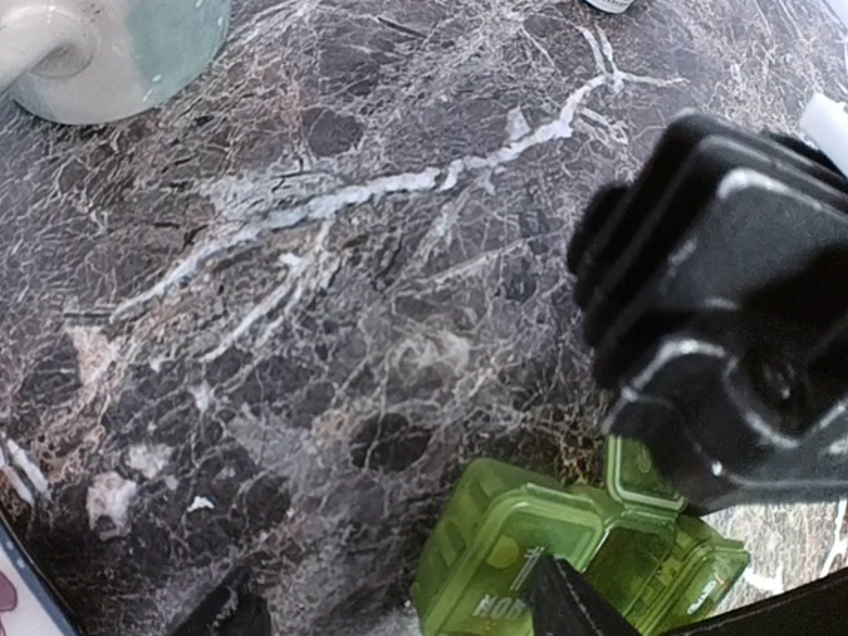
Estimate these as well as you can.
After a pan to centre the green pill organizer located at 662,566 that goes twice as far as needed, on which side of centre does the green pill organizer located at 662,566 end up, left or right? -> left
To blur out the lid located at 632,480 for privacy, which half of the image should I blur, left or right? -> right
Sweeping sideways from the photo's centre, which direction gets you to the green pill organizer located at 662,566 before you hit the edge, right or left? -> right
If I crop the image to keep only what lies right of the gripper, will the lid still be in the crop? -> yes
